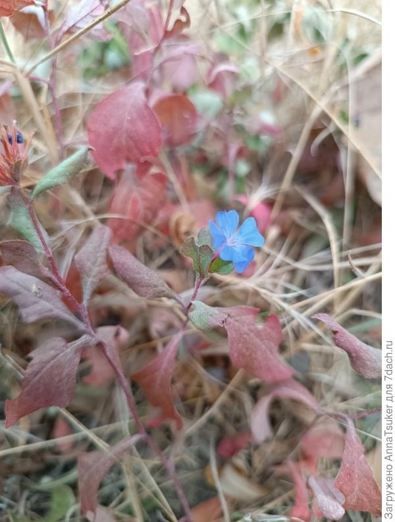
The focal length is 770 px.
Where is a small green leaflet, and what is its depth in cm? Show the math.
Position in the image: (24, 221)
Edges: (8, 195), (41, 251)
Span in the image = √((41 − 8)² + (251 − 195)²) = 65 px
Physical span ≈ 2.1 cm
Depth = focal length × physical span ÷ span in the image = 770 × 2.1 ÷ 65 = 24.9 cm
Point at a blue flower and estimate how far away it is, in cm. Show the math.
Position in the image: (235, 239)
Edges: (220, 212), (249, 264)
Span in the image = √((249 − 220)² + (264 − 212)²) = 60 px
Physical span ≈ 1.9 cm
Depth = focal length × physical span ÷ span in the image = 770 × 1.9 ÷ 60 = 24.4 cm
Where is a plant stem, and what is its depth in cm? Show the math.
Position in the image: (110, 361)
Edges: (20, 190), (191, 519)
Span in the image = √((191 − 20)² + (519 − 190)²) = 371 px
Physical span ≈ 13.0 cm
Depth = focal length × physical span ÷ span in the image = 770 × 13.0 ÷ 371 = 27.0 cm
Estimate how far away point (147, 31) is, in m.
0.313
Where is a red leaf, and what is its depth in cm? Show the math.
Position in the image: (246, 339)
Edges: (195, 301), (291, 374)
Span in the image = √((291 − 195)² + (374 − 301)²) = 121 px
Physical span ≈ 4.2 cm
Depth = focal length × physical span ÷ span in the image = 770 × 4.2 ÷ 121 = 26.7 cm
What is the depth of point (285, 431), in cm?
32.9
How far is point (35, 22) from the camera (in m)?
0.295
